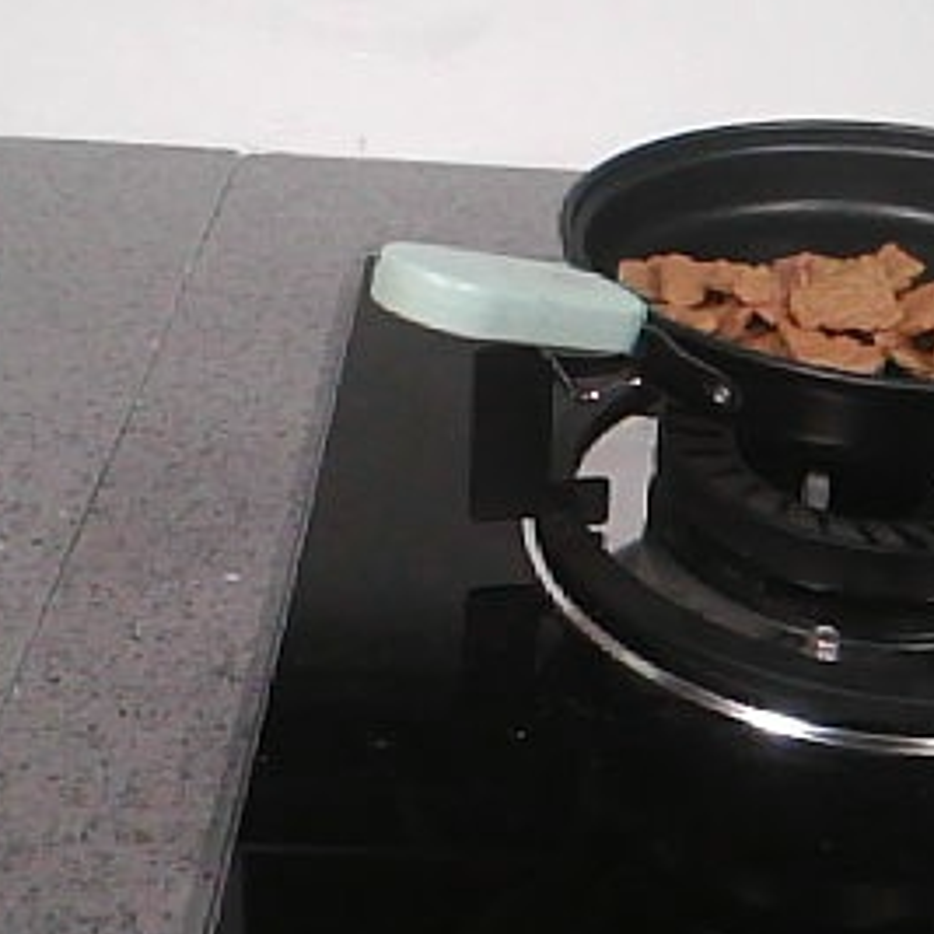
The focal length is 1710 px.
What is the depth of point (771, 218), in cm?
49.3
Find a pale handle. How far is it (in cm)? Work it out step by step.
Position in the image: (473, 295)
Edges: (372, 279), (645, 319)
Apparent size = sqrt((645 - 372)^2 + (319 - 279)^2) = 276 px
Real size ≈ 5.8 cm
Distance = focal length * real size / apparent size = 1710 * 5.8 / 276 = 35.9 cm
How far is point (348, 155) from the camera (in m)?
0.697
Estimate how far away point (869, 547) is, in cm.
40.1
